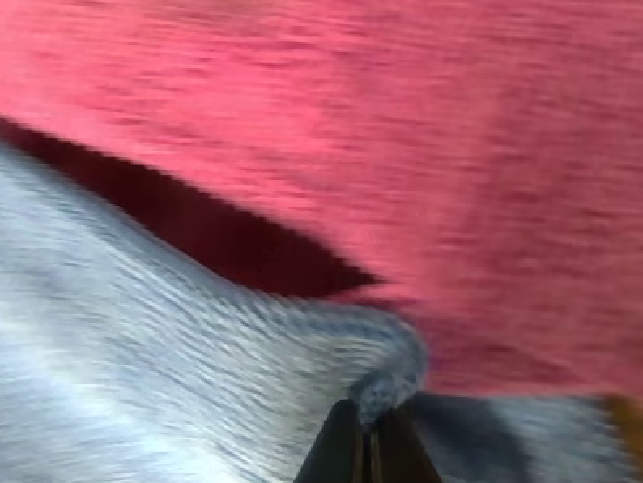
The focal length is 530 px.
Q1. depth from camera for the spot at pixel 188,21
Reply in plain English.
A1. Along the camera's viewing axis, the spot at pixel 188,21 is 4.1 inches out.

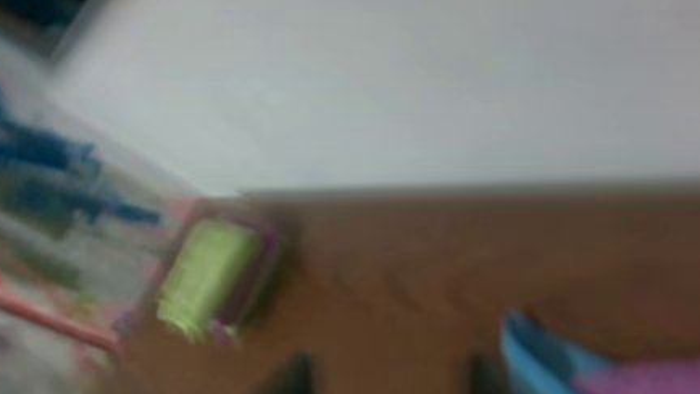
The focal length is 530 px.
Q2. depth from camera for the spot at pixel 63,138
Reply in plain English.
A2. Along the camera's viewing axis, the spot at pixel 63,138 is 48.6 inches out.

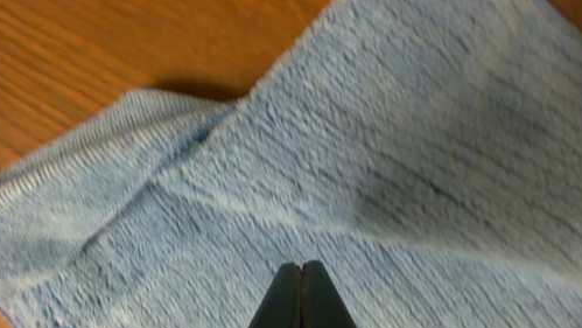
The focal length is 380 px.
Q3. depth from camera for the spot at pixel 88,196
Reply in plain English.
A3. Along the camera's viewing axis, the spot at pixel 88,196 is 6.1 inches out.

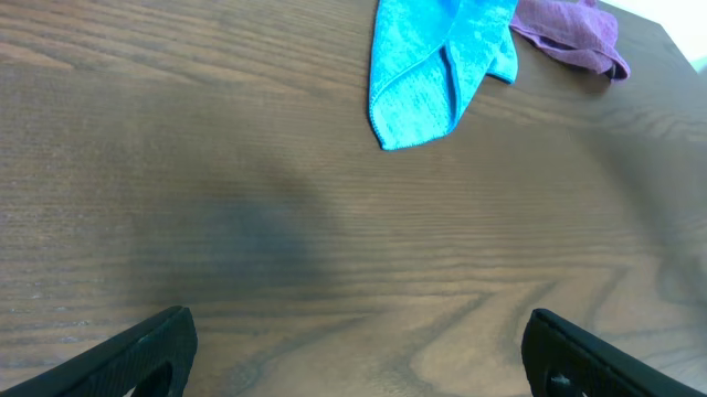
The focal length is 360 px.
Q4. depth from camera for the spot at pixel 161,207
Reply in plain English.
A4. Along the camera's viewing axis, the spot at pixel 161,207 is 8.4 inches out.

